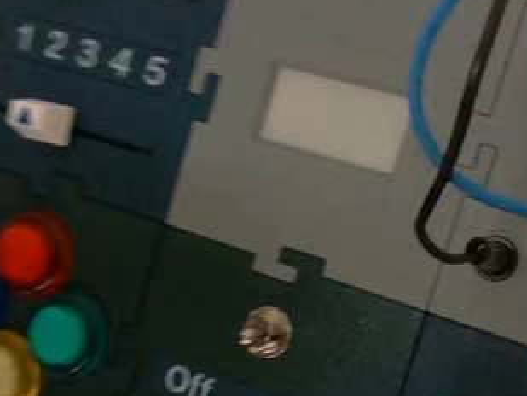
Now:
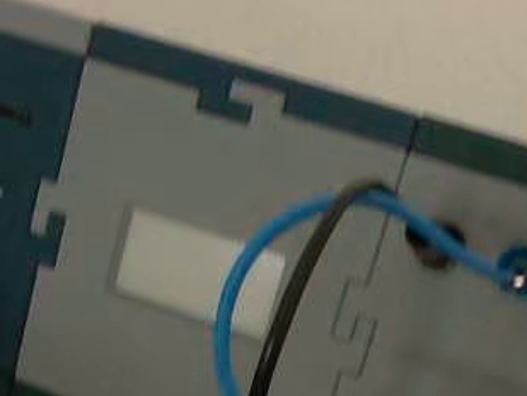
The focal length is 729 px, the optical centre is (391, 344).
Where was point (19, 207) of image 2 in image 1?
[180, 71]
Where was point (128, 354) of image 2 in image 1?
[269, 195]
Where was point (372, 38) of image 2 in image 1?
out of view
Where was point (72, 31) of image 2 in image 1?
out of view
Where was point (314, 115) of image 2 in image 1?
out of view
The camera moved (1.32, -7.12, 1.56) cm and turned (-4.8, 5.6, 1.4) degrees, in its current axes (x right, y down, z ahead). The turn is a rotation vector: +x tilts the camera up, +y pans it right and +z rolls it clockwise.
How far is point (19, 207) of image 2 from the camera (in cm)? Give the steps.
In image 1: (180, 71)
Lens distortion: small
With the camera's turn undone = (180, 71) rotated by (4.8, -5.6, -1.4) degrees = (83, -6)
Shift in y = -6 - 207 = -213 px
Pixels from centre = -6 - 344 = -350 px
Depth = (focal length * move down - pixels from centre * move ahead) / shift = (729 * (-7.12) - (-350) * 1.56) / (-213) = (-5190.48 - (-546)) / (-213) = -4644.48 / (-213) = 21.8 cm
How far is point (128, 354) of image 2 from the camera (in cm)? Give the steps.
In image 1: (269, 195)
Lens distortion: small
With the camera's turn undone = (269, 195) rotated by (4.8, -5.6, -1.4) degrees = (186, 130)
Shift in y = 130 - 354 = -224 px
Pixels from centre = 130 - 344 = -214 px
Depth = (focal length * move down - pixels from centre * move ahead) / shift = (729 * (-7.12) - (-214) * 1.56) / (-224) = (-5190.48 - (-333.84)) / (-224) = -4856.64 / (-224) = 21.7 cm
